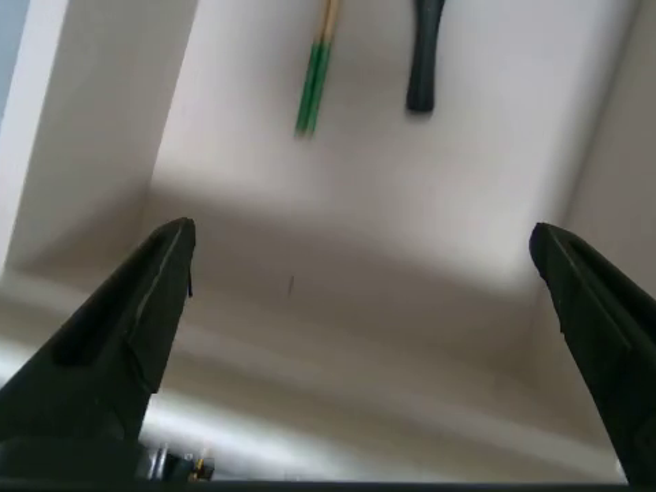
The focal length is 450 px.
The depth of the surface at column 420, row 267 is 14.8 in.
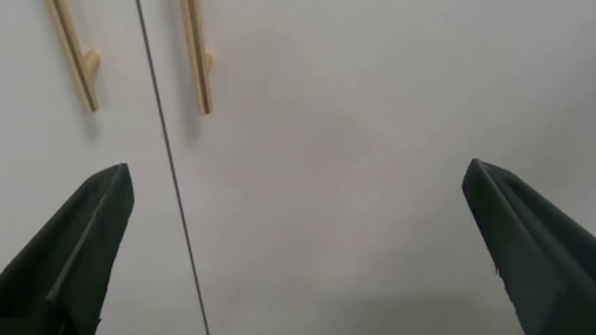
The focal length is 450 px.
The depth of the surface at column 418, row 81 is 12.5 in.
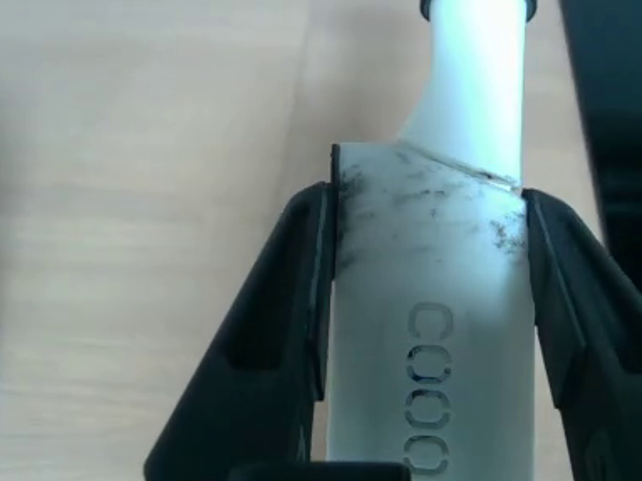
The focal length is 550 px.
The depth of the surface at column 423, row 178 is 4.9 in.
